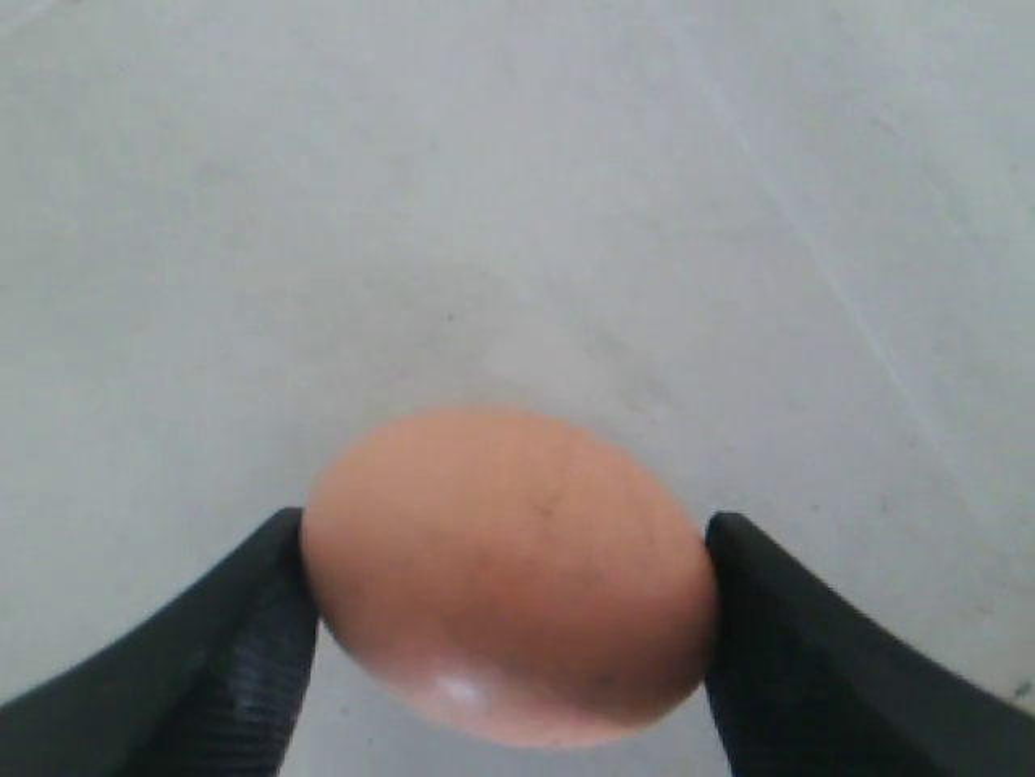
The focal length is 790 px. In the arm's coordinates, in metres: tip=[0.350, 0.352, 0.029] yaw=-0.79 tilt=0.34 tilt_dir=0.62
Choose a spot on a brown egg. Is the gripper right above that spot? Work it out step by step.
Brown egg: at (502, 565)
Going straight down, the gripper lands at: (511, 567)
Gap right in the image: about -0.003 m
Gap up in the image: about 0.008 m
Image right, in the arm's axes = (cos(yaw), sin(yaw)) = (cos(-0.79), sin(-0.79)) = (0.704, -0.710)
Image up, in the arm's axes = (-sin(yaw), cos(yaw)) = (0.710, 0.704)
Move = gap right * image right + gap up * image up = -0.003 * (0.704, -0.710) + 0.008 * (0.710, 0.704) = (0.004, 0.008) m
New position = tip + move = (0.350, 0.352) + (0.004, 0.008) = (0.354, 0.360) m
Length of the move = sqrt(0.004^2 + 0.008^2) = 0.009 m
Lined up (within 0.02 m)? 0.009 < 0.02, so yes
